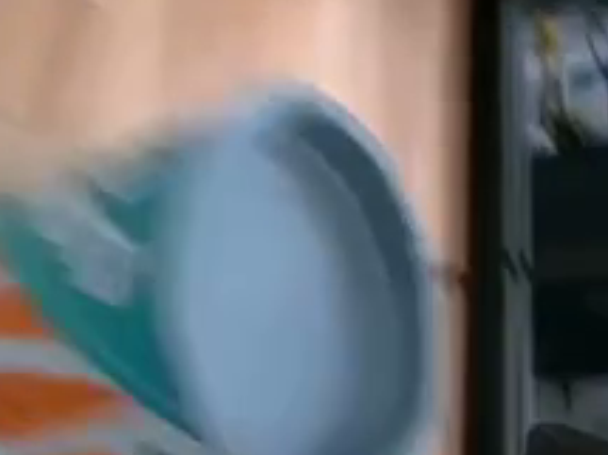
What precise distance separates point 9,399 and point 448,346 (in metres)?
0.260

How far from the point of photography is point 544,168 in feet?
7.874

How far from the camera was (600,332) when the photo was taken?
222.8 cm

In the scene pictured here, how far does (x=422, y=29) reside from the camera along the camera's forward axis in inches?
15.91

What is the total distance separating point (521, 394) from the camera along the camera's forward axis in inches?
14.97

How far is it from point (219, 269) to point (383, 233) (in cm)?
4.3

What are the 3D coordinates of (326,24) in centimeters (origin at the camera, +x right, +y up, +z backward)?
(0.7, 7.3, -34.2)

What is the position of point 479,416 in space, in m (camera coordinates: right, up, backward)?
(0.068, -0.075, -0.369)

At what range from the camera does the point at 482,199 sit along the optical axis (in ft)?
1.327

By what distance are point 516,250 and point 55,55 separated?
0.232m

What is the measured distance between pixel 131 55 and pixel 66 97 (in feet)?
0.098

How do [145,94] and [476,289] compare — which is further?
[476,289]

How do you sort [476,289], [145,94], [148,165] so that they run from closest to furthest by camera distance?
[148,165] → [145,94] → [476,289]

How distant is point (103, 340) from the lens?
11.9cm

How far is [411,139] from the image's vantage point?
37.8 cm

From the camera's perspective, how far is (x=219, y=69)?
0.286m

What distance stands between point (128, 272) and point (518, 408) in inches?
11.28

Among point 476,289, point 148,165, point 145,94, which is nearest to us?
point 148,165

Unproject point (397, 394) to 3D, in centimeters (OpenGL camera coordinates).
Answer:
(1.5, -2.8, -15.3)

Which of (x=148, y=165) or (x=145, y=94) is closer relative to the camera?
(x=148, y=165)

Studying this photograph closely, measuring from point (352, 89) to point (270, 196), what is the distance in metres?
0.214

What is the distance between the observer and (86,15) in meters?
0.244
